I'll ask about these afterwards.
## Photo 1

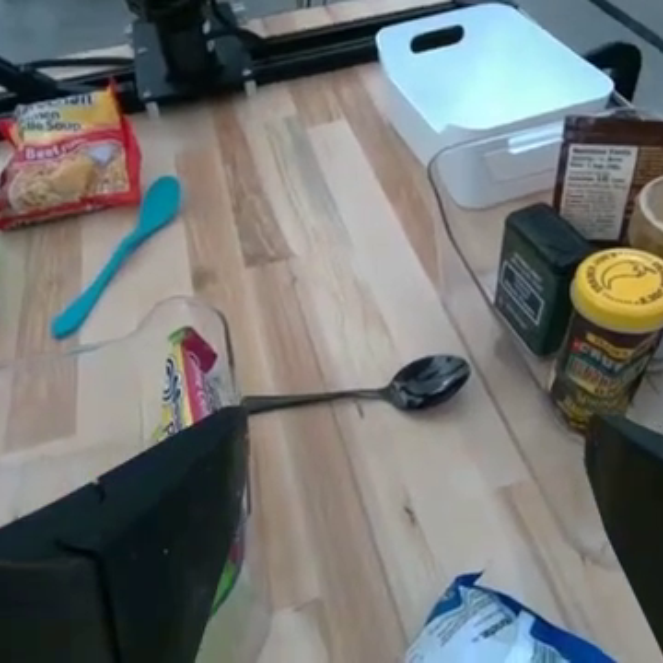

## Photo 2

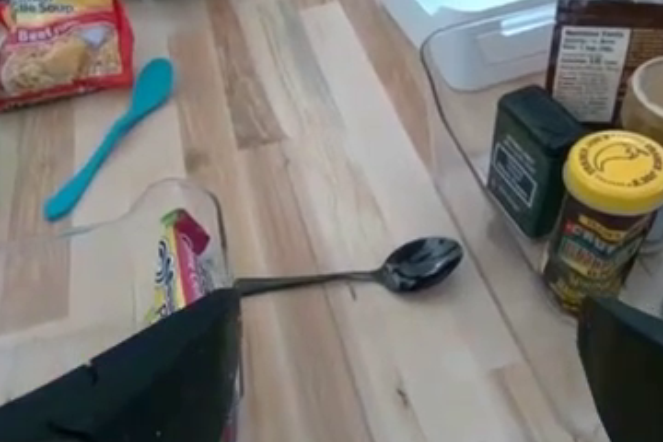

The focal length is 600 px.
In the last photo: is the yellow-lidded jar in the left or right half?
right
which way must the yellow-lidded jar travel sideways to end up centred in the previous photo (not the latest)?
left
